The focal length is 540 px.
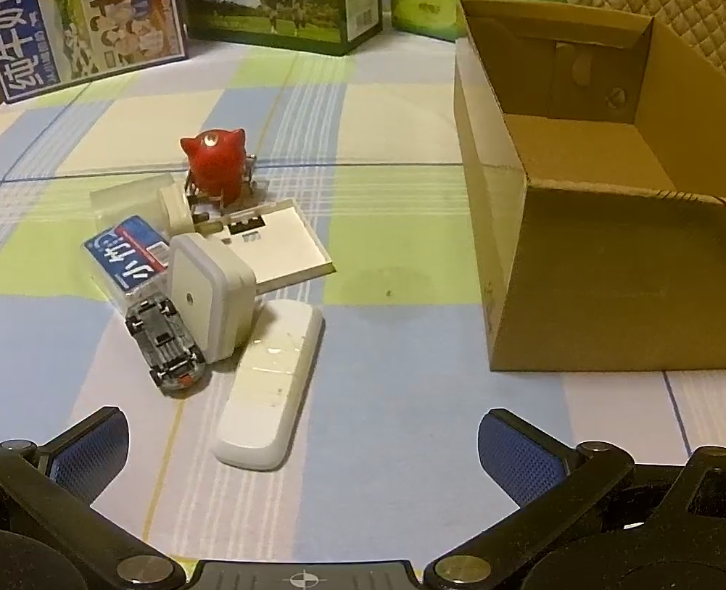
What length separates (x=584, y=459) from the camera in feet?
0.296

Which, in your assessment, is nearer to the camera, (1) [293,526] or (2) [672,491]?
(2) [672,491]

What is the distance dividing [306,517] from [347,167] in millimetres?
314

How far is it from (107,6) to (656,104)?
667mm

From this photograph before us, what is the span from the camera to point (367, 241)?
40.4 centimetres

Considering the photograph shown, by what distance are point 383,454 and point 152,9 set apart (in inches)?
24.99

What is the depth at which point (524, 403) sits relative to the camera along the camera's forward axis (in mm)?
300

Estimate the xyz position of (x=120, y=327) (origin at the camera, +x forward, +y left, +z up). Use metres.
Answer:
(0.342, 0.164, -0.023)

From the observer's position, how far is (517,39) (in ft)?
1.566

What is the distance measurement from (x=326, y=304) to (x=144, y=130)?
336mm

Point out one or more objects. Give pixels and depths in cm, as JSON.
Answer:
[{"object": "cardboard box", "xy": [629, 275], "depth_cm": 25.4}, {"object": "toy car", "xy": [166, 346], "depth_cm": 30.8}, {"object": "flat white box", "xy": [279, 246], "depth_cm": 40.1}, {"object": "white cube", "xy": [209, 298], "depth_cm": 29.5}, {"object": "checked cloth", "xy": [376, 362], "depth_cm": 32.3}, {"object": "white remote", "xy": [269, 388], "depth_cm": 29.1}]

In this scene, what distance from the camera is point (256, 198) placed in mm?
446

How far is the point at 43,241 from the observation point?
0.412m

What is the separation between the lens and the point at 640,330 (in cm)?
28.1

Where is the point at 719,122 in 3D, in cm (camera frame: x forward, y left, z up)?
(35.8, -29.5, 13.7)

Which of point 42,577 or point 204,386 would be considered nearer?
point 42,577

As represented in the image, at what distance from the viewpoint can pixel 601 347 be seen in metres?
0.294

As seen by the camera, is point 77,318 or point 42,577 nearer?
point 42,577
